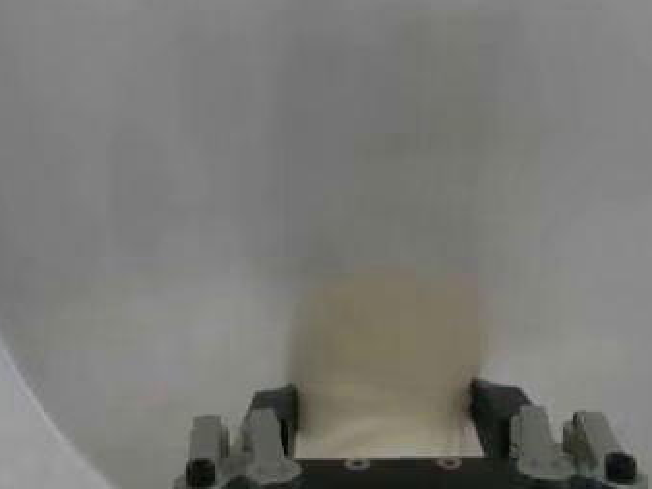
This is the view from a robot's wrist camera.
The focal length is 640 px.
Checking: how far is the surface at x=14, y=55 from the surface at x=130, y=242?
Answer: 0.069 m
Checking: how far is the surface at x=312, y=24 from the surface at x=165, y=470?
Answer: 0.172 m
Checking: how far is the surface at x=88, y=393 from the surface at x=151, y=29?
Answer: 0.128 m
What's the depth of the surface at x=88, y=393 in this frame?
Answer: Estimated at 0.229 m.
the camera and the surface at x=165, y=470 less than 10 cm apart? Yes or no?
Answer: no
